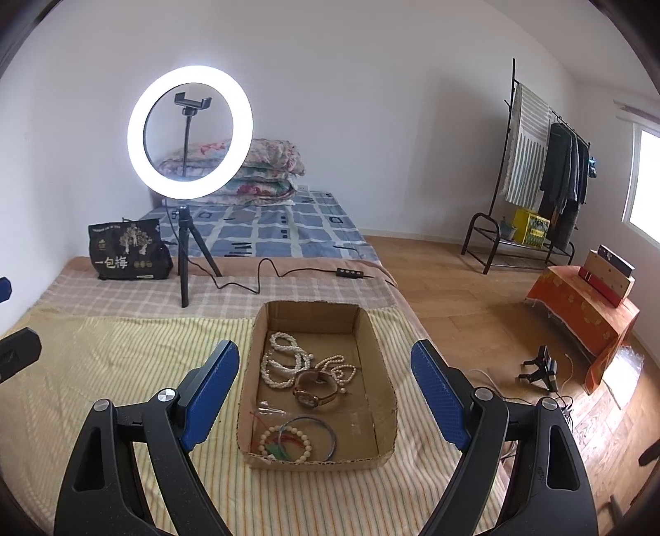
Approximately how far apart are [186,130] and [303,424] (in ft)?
1.63

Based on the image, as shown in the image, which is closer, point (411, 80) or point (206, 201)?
point (206, 201)

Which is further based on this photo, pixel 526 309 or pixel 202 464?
pixel 526 309

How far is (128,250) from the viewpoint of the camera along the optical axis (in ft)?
1.55

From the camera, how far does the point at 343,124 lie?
1.44 metres

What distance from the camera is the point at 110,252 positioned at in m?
0.46

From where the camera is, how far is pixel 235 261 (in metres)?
0.63

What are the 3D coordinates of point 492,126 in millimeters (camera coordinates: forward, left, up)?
(1464, -1360, 1200)

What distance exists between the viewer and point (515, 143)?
1.20 metres

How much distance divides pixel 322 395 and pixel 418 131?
1.78 meters

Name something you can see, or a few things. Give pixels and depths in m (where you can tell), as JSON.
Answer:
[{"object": "bead bracelet", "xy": [284, 443]}, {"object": "tripod", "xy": [187, 231], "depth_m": 0.457}, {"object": "brown wristwatch", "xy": [315, 389]}, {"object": "striped yellow cloth", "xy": [102, 370]}, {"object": "wooden floor", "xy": [474, 297], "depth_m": 1.253}, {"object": "thin blue bangle", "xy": [325, 428]}]

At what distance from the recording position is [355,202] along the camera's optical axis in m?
1.73

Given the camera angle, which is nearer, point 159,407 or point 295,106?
point 159,407

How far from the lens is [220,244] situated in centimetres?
75.9

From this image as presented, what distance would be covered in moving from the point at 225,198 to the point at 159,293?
0.78 metres

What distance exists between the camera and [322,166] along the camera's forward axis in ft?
5.15

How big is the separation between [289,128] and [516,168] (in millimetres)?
1578

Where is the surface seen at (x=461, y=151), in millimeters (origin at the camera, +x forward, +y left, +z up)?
(1574, -1042, 941)
